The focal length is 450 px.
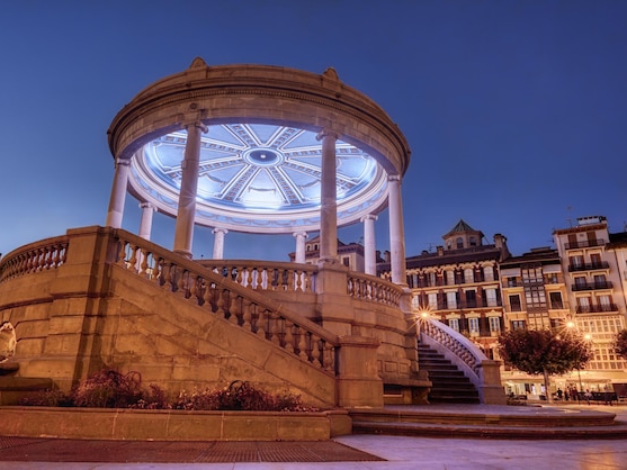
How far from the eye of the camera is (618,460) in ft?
20.3

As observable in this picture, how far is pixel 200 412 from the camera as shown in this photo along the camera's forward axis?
24.4 ft

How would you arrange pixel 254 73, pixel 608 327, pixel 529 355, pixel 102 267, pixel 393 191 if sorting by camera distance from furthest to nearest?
pixel 608 327 → pixel 529 355 → pixel 393 191 → pixel 254 73 → pixel 102 267

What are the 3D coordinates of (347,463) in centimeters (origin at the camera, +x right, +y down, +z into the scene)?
(42, 290, 567)

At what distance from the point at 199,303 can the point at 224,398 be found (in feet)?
9.21

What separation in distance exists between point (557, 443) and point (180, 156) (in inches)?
717

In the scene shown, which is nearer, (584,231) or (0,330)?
(0,330)

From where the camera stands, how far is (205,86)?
15922mm

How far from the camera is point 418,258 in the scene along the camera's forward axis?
62.3m

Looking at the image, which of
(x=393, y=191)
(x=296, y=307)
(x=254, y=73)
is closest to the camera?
(x=296, y=307)

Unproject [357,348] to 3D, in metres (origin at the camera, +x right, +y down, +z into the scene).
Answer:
(0.96, 2.49, 9.87)

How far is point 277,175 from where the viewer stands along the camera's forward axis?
23609 millimetres

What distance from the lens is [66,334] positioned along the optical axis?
957 centimetres

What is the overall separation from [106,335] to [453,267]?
53.8 meters

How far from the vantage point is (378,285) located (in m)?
15.5

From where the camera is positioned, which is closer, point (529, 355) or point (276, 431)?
point (276, 431)

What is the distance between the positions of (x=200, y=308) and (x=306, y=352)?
2.56 m

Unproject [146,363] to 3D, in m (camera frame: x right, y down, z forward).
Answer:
(-3.54, 2.73, 9.37)

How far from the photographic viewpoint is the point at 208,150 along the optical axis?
20692 millimetres

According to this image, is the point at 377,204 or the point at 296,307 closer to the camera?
the point at 296,307

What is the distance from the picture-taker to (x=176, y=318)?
9.50 meters

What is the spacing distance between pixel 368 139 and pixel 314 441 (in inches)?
487

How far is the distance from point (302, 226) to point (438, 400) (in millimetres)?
12904
